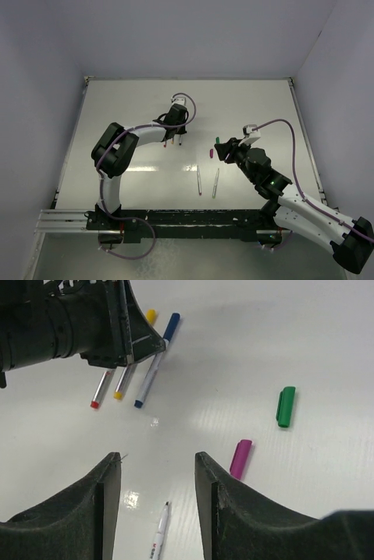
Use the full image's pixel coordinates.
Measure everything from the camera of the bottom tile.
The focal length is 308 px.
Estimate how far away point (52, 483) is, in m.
0.410
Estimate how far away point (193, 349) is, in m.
0.392
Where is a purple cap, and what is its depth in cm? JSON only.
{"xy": [241, 459], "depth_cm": 30.3}
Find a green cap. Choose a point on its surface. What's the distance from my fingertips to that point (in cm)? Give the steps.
Where the fingertips would meet: pixel (157, 458), depth ≈ 15.0 cm
Green cap: pixel (285, 406), depth ≈ 30.2 cm
Ahead = object depth − fingertip depth = 30.2 − 15.0 = 15.2 cm
Right of the fingertips ≈ 12.5 cm
Down from the fingertips ≈ -3.5 cm
Total distance = √(ahead² + right² + down²) = √(15.2² + 12.5² + (-3.5)²) = 20.0 cm
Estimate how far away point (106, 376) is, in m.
0.436
